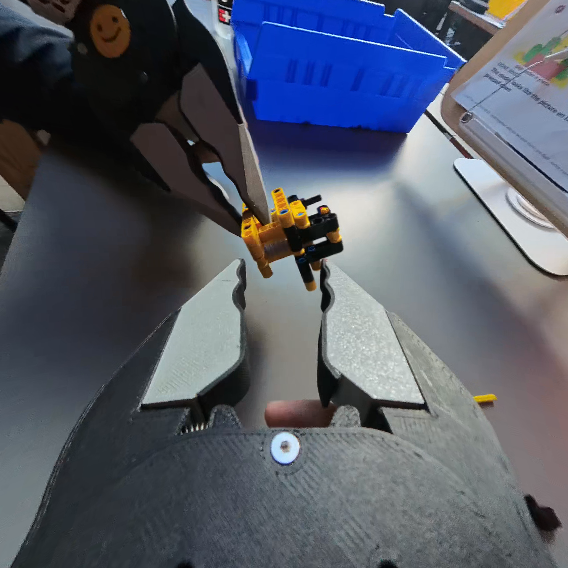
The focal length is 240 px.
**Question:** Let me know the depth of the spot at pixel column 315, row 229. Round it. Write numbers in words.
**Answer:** five inches

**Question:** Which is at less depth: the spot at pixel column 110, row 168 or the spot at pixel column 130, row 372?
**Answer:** the spot at pixel column 130, row 372

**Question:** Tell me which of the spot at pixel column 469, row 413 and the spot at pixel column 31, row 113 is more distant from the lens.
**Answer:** the spot at pixel column 31, row 113

